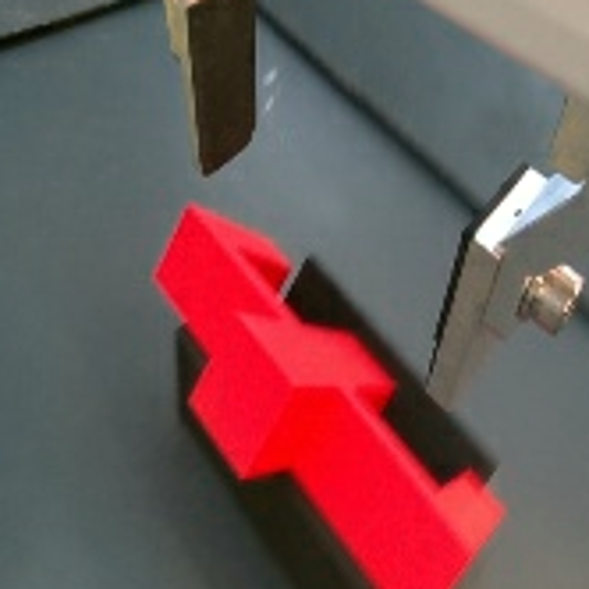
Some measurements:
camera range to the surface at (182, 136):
39 cm
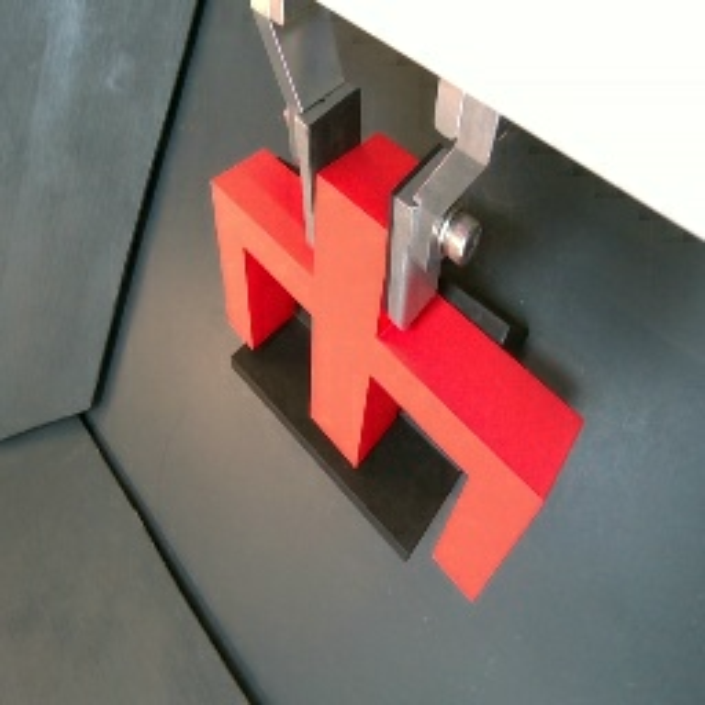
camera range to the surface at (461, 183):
11 cm
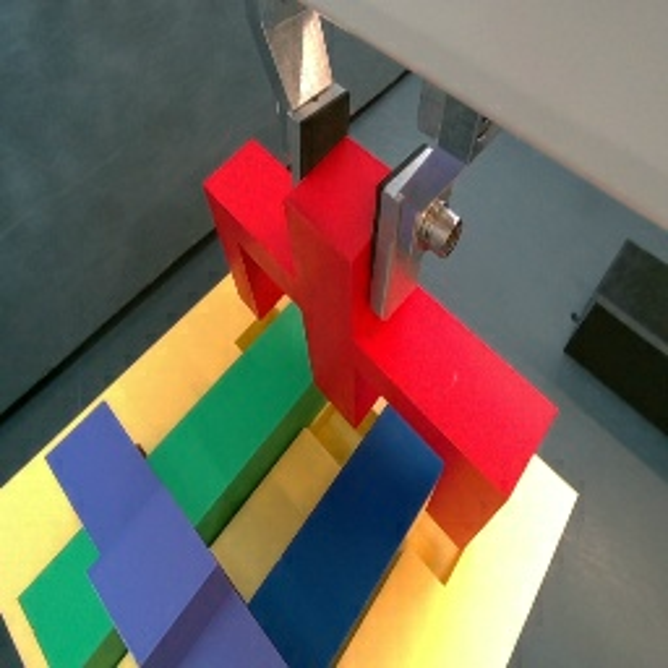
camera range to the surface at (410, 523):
19 cm
